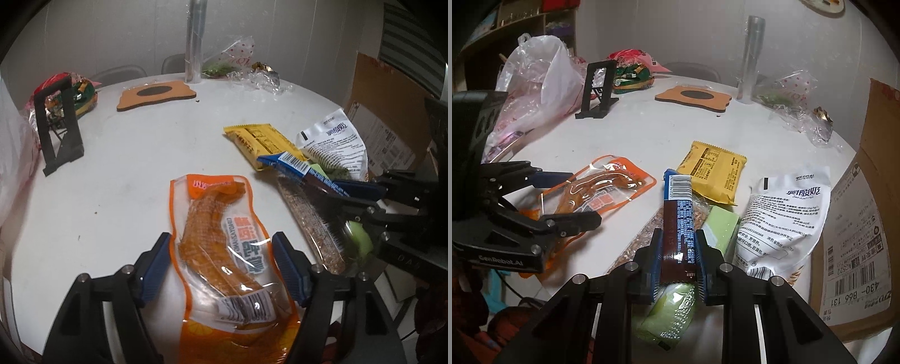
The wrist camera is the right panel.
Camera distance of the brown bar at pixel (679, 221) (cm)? The camera is separated from the brown bar at pixel (679, 221) by 12.4 cm.
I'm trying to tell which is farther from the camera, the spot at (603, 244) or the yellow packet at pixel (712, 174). Of the spot at (603, 244) and the yellow packet at pixel (712, 174), the more distant from the viewpoint is the yellow packet at pixel (712, 174).
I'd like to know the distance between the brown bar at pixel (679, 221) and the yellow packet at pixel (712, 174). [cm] Taking depth into account, the brown bar at pixel (679, 221) and the yellow packet at pixel (712, 174) are 8.5 cm apart.
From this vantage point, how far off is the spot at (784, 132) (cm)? Looking through the camera, the spot at (784, 132) is about 33.9 cm away.
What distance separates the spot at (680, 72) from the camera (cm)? Seen from the camera, the spot at (680, 72) lies at a depth of 81.5 cm.
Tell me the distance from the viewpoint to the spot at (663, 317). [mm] The spot at (663, 317) appears at a camera distance of 93 mm.
